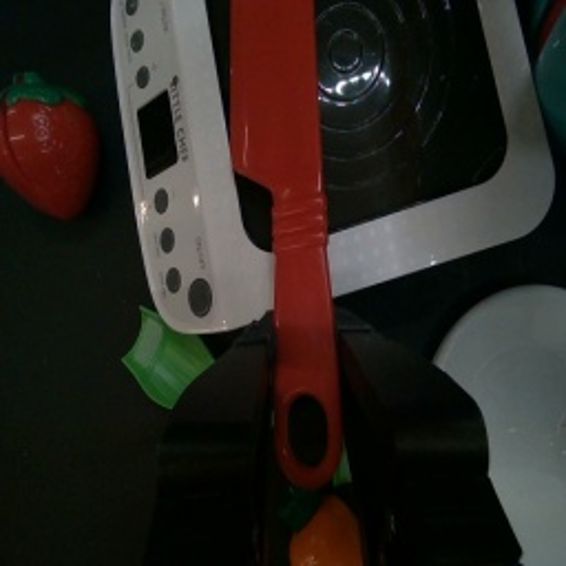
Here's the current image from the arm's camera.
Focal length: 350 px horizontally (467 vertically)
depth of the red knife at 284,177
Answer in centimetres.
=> 12.5 centimetres
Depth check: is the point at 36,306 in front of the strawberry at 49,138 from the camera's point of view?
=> No
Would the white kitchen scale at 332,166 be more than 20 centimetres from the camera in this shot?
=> No
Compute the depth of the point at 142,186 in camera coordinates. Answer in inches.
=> 6.6 inches
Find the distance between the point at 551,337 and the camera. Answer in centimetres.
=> 15.6 centimetres
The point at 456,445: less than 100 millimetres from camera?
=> Yes
